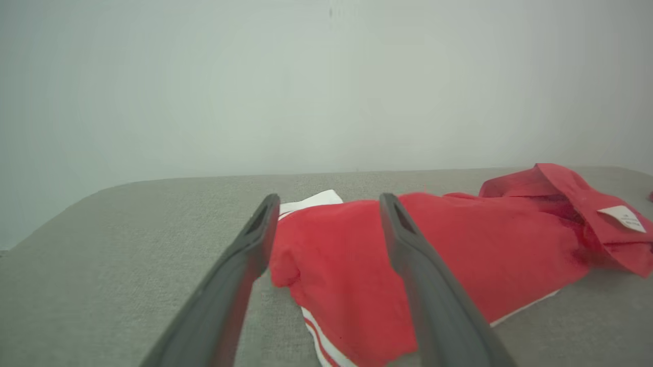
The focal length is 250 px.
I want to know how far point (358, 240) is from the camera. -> About 18.9 cm.
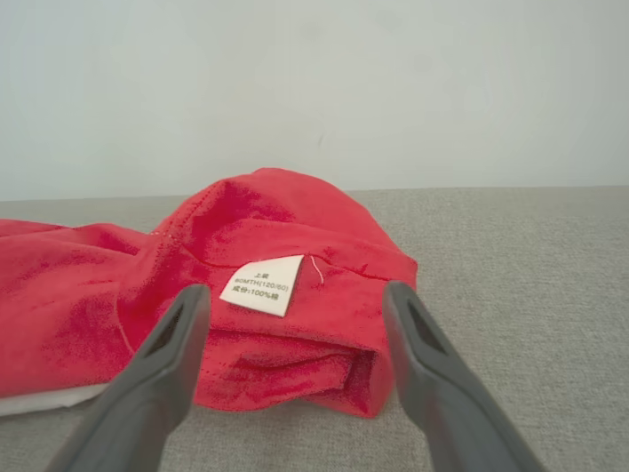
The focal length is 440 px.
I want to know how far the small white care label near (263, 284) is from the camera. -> About 17.2 cm.
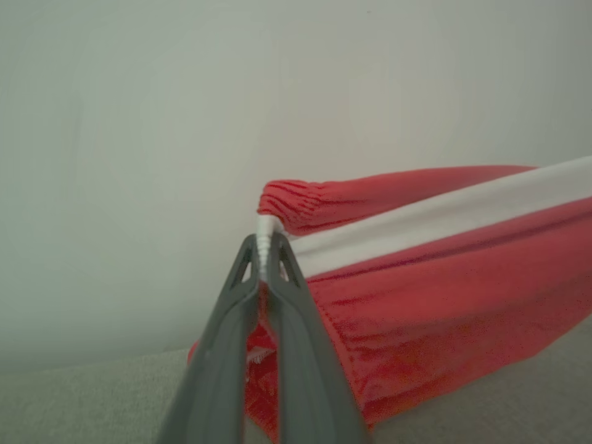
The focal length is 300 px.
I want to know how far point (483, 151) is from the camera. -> About 42.5 cm.
